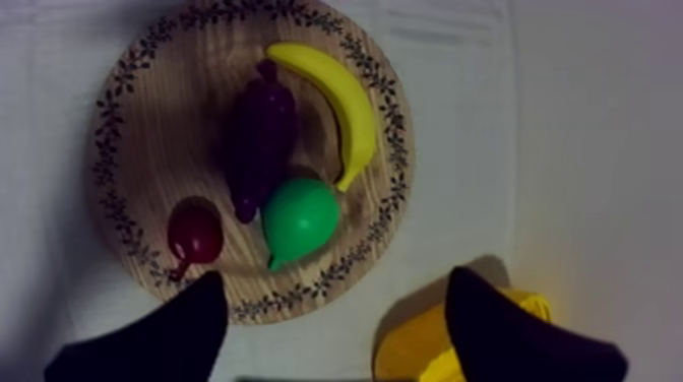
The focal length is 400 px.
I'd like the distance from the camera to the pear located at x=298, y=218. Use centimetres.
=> In camera coordinates, the pear located at x=298, y=218 has a depth of 30.1 cm.
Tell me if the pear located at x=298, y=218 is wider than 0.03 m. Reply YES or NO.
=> YES
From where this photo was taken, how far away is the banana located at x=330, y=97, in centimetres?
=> The distance from the camera to the banana located at x=330, y=97 is 33.7 cm.
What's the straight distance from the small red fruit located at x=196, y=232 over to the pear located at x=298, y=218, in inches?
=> Taking depth into account, the small red fruit located at x=196, y=232 and the pear located at x=298, y=218 are 3.1 in apart.
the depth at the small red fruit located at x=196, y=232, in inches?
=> The estimated depth of the small red fruit located at x=196, y=232 from the camera is 11.0 in.
